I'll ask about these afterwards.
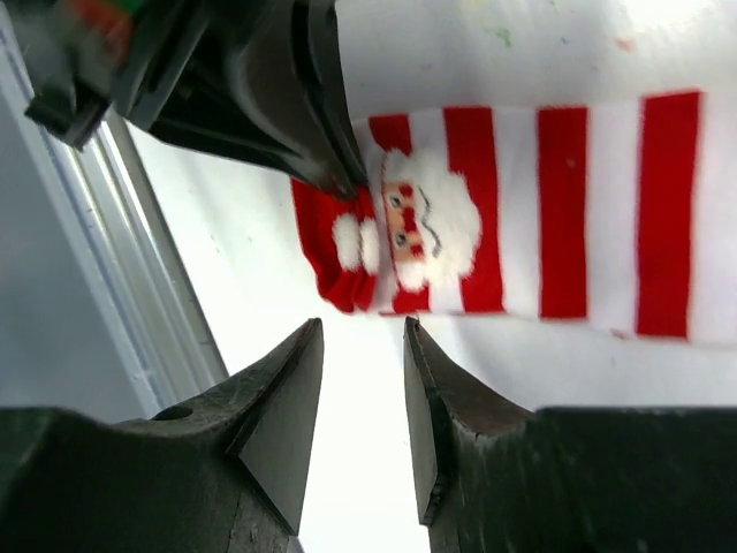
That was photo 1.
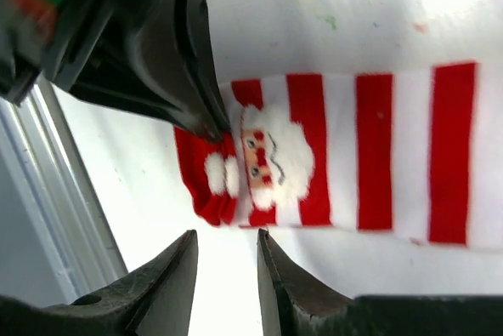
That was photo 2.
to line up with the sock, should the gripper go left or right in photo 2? Right
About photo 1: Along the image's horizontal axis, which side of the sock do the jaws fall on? Left
